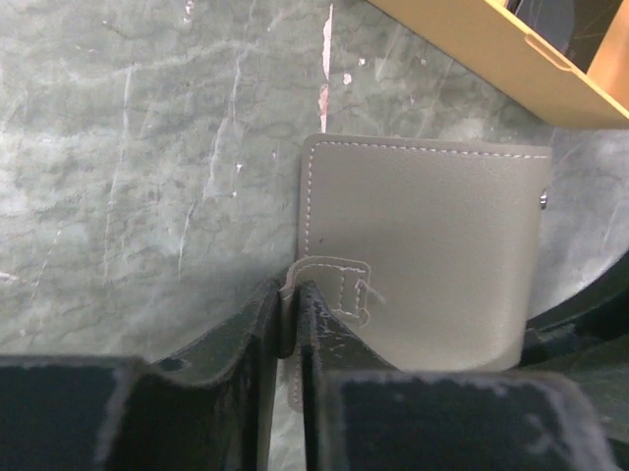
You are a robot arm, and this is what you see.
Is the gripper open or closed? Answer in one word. Closed
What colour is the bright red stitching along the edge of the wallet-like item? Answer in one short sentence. The stitching is not red; it is a pale, whitish colour.
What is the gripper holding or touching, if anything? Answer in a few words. The strap of a wallet-like item
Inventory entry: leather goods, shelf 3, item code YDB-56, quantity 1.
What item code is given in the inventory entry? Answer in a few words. YDB-56
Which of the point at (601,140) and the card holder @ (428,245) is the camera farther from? point at (601,140)
